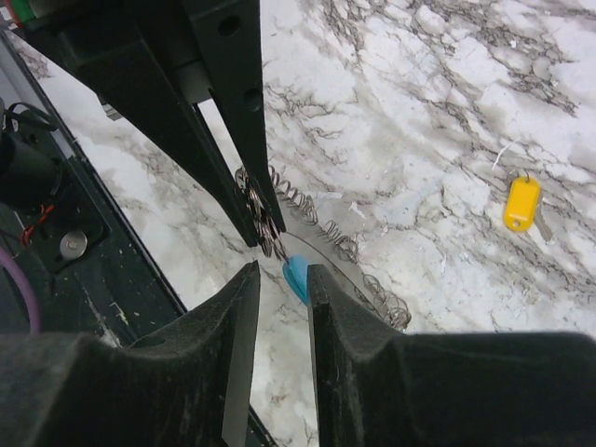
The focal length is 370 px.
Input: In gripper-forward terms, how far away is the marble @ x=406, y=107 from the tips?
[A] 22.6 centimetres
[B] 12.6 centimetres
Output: [A]
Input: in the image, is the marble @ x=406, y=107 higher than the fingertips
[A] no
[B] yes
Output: [B]
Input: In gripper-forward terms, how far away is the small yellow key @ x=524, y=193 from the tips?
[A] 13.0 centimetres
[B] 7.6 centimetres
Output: [A]
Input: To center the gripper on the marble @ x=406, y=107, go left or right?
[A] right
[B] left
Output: [A]
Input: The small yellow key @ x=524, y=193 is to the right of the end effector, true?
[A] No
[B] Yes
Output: [B]
